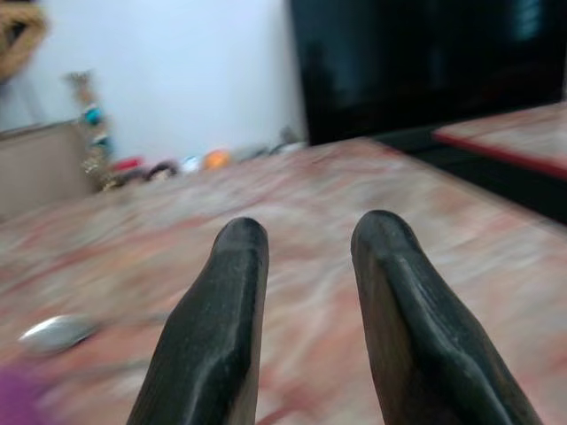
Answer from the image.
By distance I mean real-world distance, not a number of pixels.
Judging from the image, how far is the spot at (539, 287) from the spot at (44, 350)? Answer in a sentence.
Taking depth into account, the spot at (539, 287) and the spot at (44, 350) are 426 mm apart.
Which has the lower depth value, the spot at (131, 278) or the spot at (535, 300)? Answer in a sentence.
Comparing the spot at (131, 278) and the spot at (535, 300), the smaller distance from the camera belongs to the spot at (535, 300).
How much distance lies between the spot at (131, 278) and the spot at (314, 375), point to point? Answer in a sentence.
The spot at (131, 278) and the spot at (314, 375) are 283 mm apart.
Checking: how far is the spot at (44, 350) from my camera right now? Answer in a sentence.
Seen from the camera, the spot at (44, 350) lies at a depth of 320 mm.
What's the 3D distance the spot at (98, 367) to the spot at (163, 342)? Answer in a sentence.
The Euclidean distance from the spot at (98, 367) to the spot at (163, 342) measures 294 mm.
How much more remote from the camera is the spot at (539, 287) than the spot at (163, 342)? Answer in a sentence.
Subtracting the depth of the spot at (163, 342) from that of the spot at (539, 287) gives 224 mm.
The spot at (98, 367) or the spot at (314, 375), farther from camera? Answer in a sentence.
Of the spot at (98, 367) and the spot at (314, 375), the one farther from the camera is the spot at (98, 367).
